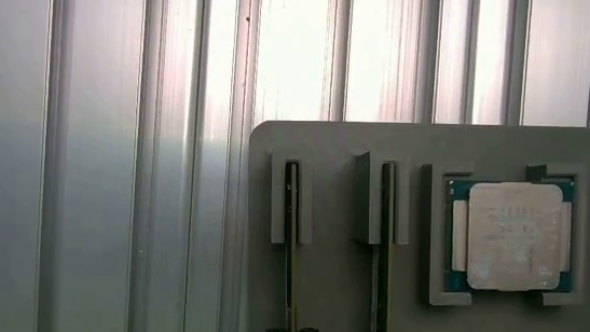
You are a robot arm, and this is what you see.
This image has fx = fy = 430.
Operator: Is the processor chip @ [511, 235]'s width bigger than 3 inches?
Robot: no
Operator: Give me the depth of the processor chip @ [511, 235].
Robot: 16.8 centimeters
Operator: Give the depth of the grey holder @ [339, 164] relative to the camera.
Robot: 17.8 centimeters
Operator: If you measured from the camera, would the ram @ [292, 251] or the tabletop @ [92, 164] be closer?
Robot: the ram
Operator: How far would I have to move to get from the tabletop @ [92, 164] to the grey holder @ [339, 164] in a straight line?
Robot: 10.6 centimeters
